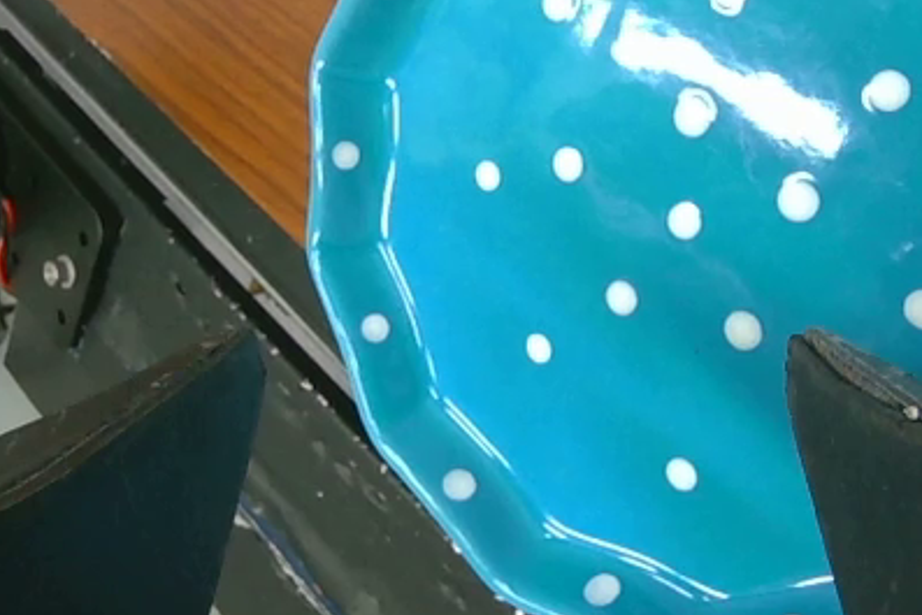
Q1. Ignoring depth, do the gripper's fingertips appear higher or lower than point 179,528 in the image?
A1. higher

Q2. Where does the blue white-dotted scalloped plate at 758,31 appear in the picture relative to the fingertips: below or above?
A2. above

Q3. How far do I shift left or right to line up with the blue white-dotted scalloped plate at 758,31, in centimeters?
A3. 4.6 cm to the right

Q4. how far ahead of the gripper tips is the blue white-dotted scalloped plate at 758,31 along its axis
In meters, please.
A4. 0.063 m

